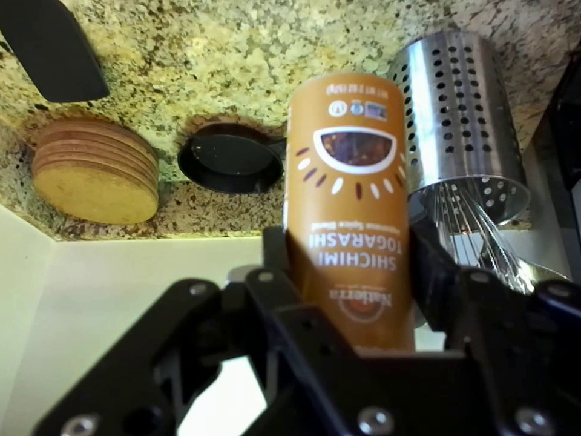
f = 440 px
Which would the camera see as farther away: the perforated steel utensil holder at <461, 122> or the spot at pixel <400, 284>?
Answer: the perforated steel utensil holder at <461, 122>
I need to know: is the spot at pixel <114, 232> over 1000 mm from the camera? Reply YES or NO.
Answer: NO
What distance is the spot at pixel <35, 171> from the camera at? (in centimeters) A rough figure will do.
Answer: approx. 62 cm
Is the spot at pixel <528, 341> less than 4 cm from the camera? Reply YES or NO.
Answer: NO
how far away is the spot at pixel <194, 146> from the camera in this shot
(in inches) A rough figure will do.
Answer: approx. 26 in
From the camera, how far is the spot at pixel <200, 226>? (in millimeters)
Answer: approx. 720 mm
